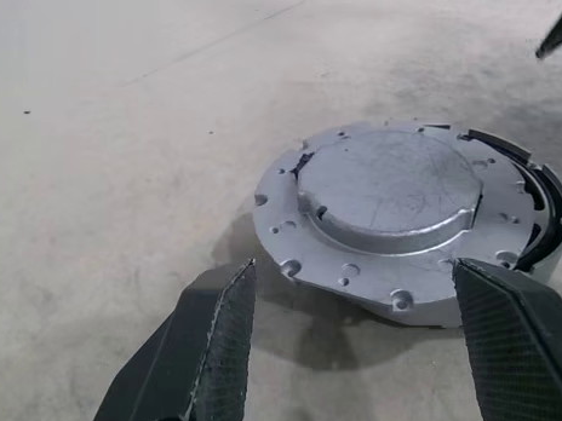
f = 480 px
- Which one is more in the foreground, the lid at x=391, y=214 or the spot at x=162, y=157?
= lid at x=391, y=214
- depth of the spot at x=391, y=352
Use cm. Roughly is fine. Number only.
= 16
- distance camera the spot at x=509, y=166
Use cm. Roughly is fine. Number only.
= 17
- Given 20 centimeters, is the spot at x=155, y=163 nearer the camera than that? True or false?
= False
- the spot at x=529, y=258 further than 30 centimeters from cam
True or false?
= False
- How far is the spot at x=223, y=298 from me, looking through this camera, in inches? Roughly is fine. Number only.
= 3
